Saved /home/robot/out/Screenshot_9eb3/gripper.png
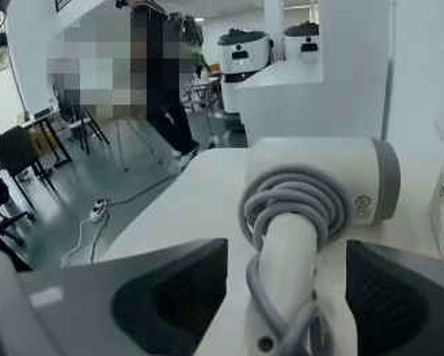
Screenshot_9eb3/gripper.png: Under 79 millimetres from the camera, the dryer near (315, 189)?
nope
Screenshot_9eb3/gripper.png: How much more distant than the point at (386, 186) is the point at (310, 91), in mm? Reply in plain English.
About 570 millimetres further away.
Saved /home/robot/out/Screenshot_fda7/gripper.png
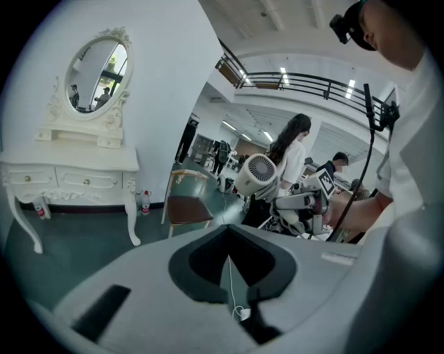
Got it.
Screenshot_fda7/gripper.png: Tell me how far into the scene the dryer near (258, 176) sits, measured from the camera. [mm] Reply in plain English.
199 millimetres or so.
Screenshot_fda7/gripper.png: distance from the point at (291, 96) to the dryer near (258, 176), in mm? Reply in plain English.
roughly 3040 millimetres
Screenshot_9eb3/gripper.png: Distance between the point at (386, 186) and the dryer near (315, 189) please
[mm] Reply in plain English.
I'd say 57 millimetres.
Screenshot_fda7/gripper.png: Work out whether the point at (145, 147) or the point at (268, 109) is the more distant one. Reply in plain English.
The point at (268, 109) is deeper.
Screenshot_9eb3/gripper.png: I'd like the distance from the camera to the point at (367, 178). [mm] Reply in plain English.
Roughly 122 millimetres.
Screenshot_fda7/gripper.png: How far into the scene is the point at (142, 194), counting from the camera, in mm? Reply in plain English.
The depth is 966 millimetres.
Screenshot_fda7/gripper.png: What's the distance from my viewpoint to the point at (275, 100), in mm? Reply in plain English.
About 2297 millimetres from the camera.
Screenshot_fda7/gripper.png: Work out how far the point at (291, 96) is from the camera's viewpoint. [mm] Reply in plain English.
Estimated at 1915 millimetres.
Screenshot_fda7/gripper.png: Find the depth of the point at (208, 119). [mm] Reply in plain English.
The point at (208, 119) sits about 3640 millimetres away.
